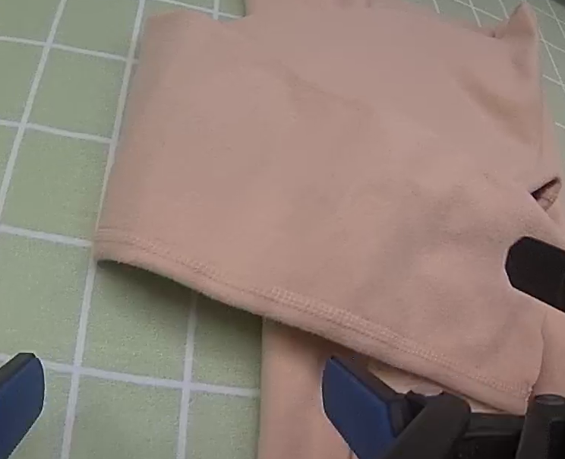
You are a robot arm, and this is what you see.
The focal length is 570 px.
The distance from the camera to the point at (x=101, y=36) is 24 cm.
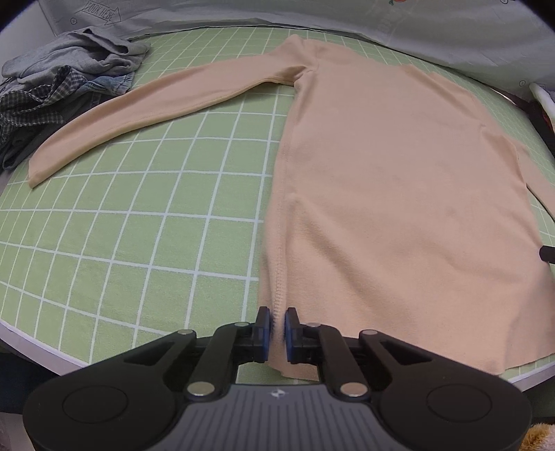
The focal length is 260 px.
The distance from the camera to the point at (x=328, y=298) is 17 cm.
